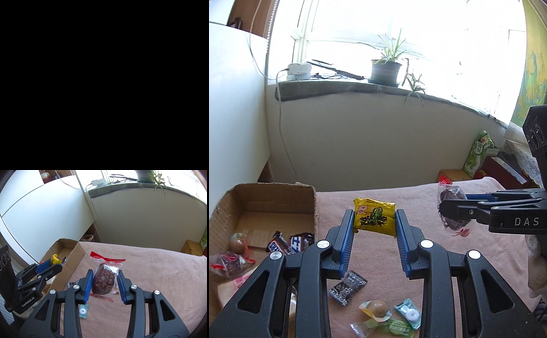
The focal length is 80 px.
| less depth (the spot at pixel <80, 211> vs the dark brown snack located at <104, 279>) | dark brown snack located at <104, 279> |
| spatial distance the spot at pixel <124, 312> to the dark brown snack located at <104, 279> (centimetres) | 13.6 |
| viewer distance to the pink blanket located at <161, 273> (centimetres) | 18.2 |
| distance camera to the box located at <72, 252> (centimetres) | 25.5 |
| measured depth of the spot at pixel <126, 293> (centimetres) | 6.8 |
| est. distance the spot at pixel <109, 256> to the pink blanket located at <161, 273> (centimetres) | 18.6 |
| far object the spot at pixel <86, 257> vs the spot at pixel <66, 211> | spot at pixel <66, 211> |
